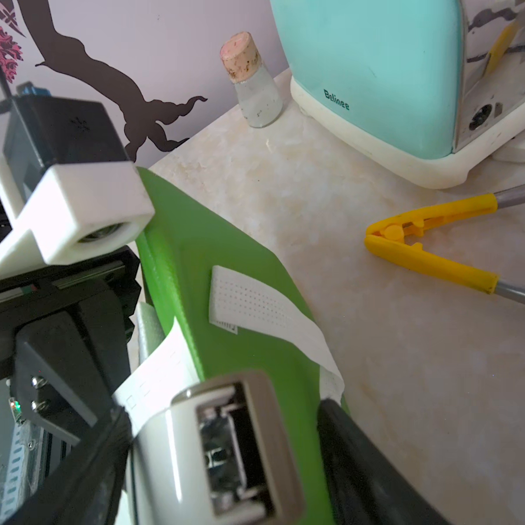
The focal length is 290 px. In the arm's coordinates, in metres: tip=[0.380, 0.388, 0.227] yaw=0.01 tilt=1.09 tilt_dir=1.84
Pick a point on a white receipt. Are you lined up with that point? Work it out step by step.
White receipt: pixel (158, 368)
Spot straight below the gripper: (330, 444)
Offset right in the image ≈ -0.015 m
Offset up in the image ≈ 0.013 m
Image right, in the arm's axes = (cos(yaw), sin(yaw)) = (cos(0.01), sin(0.01)) = (1.000, 0.010)
Image up, in the arm's axes = (-sin(yaw), cos(yaw)) = (-0.010, 1.000)
Move = offset right · image right + offset up · image up = -0.015 · (1.000, 0.010) + 0.013 · (-0.010, 1.000) = (-0.015, 0.013) m
Target = tip + move = (0.380, 0.388) + (-0.015, 0.013) = (0.365, 0.401) m
Length of the move = √((-0.015)² + 0.013²) = 0.01985 m
Lined up (within 0.02 m)? 0.01985 < 0.02, so yes
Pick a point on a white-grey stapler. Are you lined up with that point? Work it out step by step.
White-grey stapler: pixel (222, 454)
Spot straight below the gripper: (330, 444)
Offset right in the image ≈ 0.015 m, after correcting for the viewing angle (in raw pixels, the point is left of the landing spot)
Offset up in the image ≈ -0.009 m
Image right, in the arm's axes = (cos(yaw), sin(yaw)) = (cos(0.01), sin(0.01)) = (1.000, 0.010)
Image up, in the arm's axes = (-sin(yaw), cos(yaw)) = (-0.010, 1.000)
Move = offset right · image right + offset up · image up = 0.015 · (1.000, 0.010) + (-0.009) · (-0.010, 1.000) = (0.015, -0.009) m
Target = tip + move = (0.380, 0.388) + (0.015, -0.009) = (0.395, 0.379) m
Length of the move = √(0.015² + (-0.009)²) = 0.017 m
Lined up (within 0.02 m)? 0.017 < 0.02, so yes
